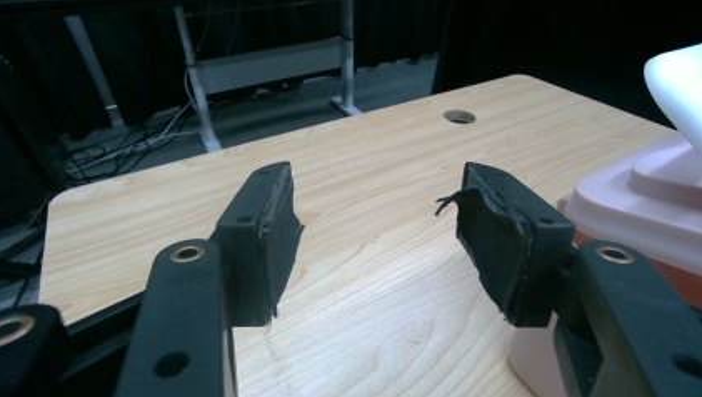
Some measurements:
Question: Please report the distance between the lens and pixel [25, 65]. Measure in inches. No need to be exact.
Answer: 60 inches.

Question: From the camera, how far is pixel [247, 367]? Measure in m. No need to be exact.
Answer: 0.26 meters.

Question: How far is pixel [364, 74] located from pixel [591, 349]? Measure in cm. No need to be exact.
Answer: 253 centimeters.

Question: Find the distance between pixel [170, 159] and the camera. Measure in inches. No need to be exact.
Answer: 66 inches.

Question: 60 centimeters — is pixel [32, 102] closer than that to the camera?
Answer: No.

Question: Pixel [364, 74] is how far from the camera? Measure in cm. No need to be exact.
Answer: 244 centimeters.

